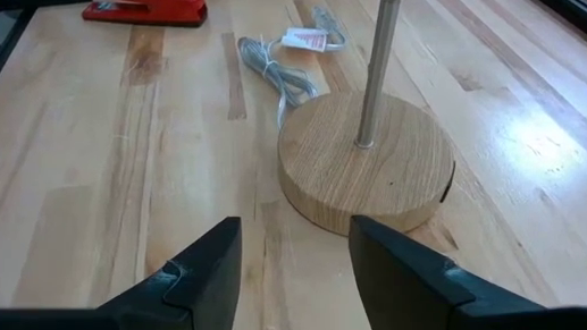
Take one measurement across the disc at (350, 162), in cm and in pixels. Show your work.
Physical size ≈ 13.4 cm
Edges: (280, 167), (452, 157)
Size in pixels = sqrt((452 - 280)^2 + (167 - 157)^2) = 172 px
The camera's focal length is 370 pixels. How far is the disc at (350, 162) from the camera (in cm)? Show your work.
Depth = focal length * physical size / size in pixels = 370 * 13.4 / 172 = 28.8 cm
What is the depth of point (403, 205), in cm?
26.0
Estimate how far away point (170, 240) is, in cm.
28.8
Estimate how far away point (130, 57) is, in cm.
46.0
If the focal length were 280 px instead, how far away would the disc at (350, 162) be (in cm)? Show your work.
Depth = focal length * physical size / size in pixels = 280 * 13.4 / 172 = 21.8 cm
